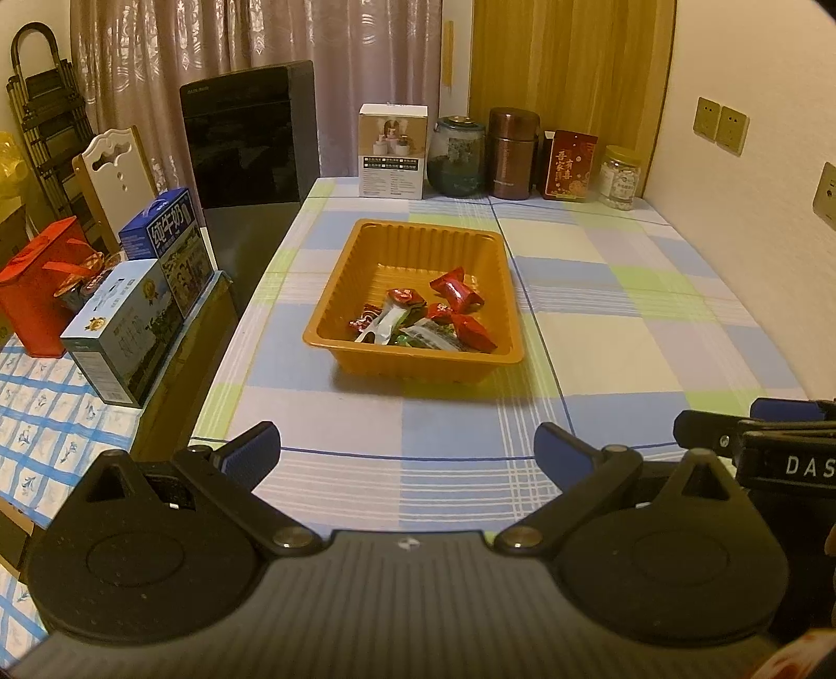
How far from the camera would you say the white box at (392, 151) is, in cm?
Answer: roughly 71.6 cm
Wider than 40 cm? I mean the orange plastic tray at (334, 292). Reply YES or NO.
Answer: NO
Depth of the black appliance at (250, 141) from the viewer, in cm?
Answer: roughly 86.3 cm
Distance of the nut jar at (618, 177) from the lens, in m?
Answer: roughly 0.761 m
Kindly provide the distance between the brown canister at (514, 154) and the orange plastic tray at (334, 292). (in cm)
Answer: roughly 54.9 cm
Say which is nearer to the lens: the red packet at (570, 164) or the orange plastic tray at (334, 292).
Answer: the orange plastic tray
